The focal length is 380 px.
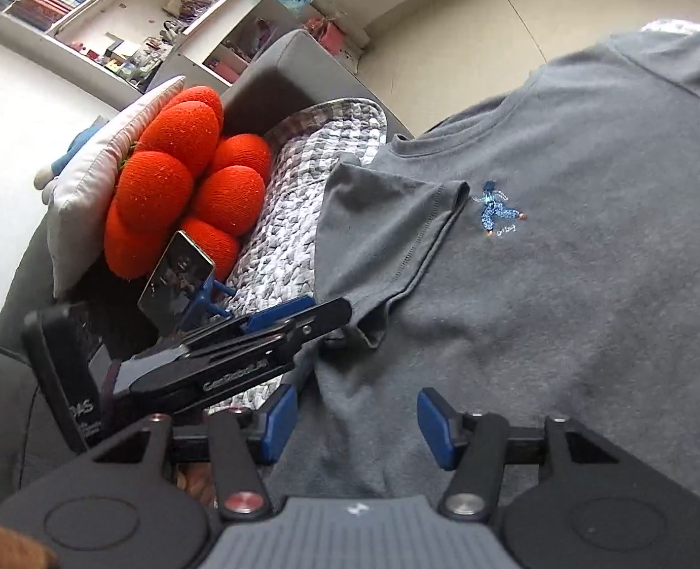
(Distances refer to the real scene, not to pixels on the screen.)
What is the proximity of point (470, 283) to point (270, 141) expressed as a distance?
59.0 cm

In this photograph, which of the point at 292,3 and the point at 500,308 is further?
the point at 292,3

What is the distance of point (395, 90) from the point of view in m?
1.361

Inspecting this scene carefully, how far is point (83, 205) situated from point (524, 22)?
136.0 centimetres

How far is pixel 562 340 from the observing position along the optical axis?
0.569 feet

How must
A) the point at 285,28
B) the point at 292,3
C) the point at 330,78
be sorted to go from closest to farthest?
1. the point at 330,78
2. the point at 292,3
3. the point at 285,28

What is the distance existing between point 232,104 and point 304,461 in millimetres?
637

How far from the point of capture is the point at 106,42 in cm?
111.4

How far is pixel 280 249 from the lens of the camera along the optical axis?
19.34 inches

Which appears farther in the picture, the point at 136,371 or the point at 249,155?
the point at 249,155

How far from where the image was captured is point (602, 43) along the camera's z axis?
0.218 meters

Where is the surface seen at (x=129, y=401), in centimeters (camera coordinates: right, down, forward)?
(-11.2, 5.8, 16.0)

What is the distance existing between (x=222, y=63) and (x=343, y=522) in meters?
1.749

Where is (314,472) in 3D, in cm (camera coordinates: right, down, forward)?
(-2.7, 14.0, 25.6)

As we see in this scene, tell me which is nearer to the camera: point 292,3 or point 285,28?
point 292,3

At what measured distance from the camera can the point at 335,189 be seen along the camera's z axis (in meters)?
0.360

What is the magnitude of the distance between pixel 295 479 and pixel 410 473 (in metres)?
0.113

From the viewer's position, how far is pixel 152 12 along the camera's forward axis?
1.315 metres

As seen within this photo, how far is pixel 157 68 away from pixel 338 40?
2.995ft

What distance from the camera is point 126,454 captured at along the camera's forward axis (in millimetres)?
71

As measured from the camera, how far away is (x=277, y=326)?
0.209m

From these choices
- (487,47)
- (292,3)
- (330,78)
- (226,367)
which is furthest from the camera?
(292,3)

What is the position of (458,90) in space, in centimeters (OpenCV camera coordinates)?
(34.6, -62.9, 106.6)
